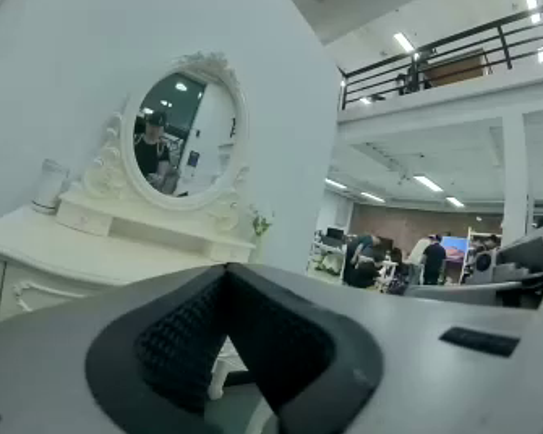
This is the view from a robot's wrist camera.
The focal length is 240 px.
(1) What is the depth value of the surface at [167, 188], in cm? No need to be exact.
Solution: 96 centimeters.
(2) In this picture, how far from the camera is the table at [62, 250], in cm? No need to be exact.
Solution: 50 centimeters.
(3) Which of these is closer to the viewer: the surface at [145, 51] or the surface at [347, 225]?
Solution: The surface at [145, 51].
